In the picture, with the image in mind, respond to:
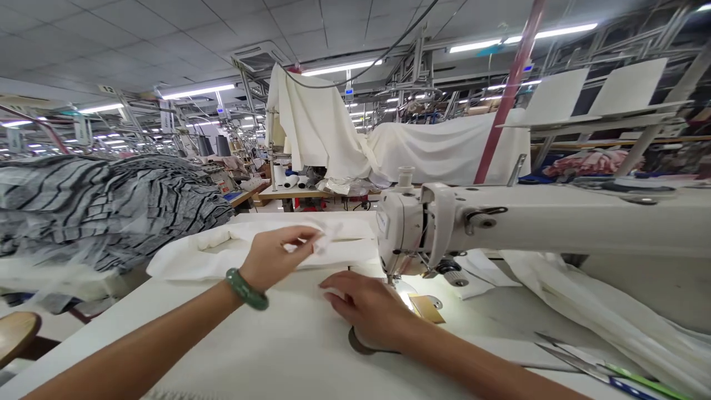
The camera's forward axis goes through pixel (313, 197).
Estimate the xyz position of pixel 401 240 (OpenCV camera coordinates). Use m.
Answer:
(0.090, 0.058, 0.178)

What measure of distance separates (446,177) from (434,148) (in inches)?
7.09

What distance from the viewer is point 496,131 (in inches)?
20.57

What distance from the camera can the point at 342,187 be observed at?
0.814 m

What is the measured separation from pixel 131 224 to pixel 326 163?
0.739 meters

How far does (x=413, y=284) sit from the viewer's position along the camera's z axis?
0.285 meters

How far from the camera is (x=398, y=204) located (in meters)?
0.171

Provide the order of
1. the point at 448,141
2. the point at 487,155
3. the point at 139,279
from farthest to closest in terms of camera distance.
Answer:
the point at 448,141, the point at 487,155, the point at 139,279

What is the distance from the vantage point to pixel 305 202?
3.831 ft

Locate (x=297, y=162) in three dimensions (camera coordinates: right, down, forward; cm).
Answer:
(-7.6, -21.9, 82.0)

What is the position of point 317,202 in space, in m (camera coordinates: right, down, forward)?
(0.025, 0.042, 1.045)

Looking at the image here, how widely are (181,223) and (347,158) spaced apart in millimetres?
752

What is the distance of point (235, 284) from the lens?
0.610 feet

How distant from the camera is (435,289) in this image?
26.9 centimetres

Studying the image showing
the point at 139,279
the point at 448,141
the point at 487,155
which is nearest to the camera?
the point at 139,279

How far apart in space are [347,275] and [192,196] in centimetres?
52.6

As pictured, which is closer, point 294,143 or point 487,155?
point 487,155

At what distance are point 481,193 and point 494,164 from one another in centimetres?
70.7

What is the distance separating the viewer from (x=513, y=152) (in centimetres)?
64.9

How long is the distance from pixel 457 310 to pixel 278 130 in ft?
3.174

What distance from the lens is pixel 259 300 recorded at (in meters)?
0.185
